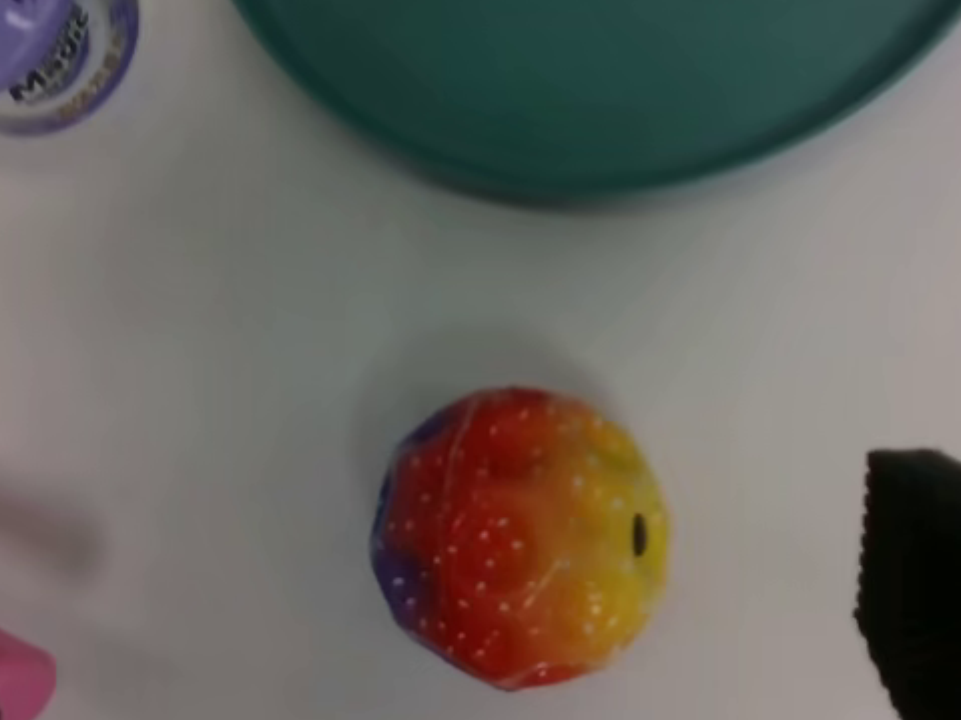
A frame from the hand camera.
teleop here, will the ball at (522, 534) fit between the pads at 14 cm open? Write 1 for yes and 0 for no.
1

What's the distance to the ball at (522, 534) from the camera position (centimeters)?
About 25.5 cm.

